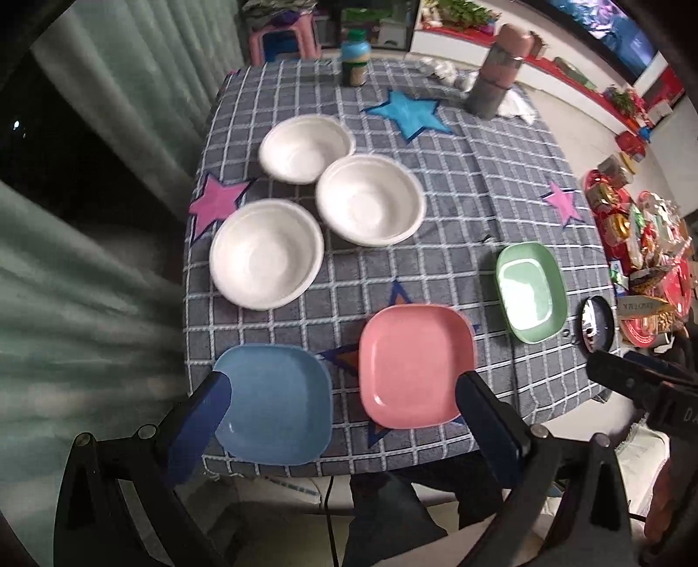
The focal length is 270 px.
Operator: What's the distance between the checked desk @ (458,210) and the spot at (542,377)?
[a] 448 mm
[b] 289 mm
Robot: [b] 289 mm
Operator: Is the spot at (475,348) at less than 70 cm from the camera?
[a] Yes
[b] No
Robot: [a] Yes
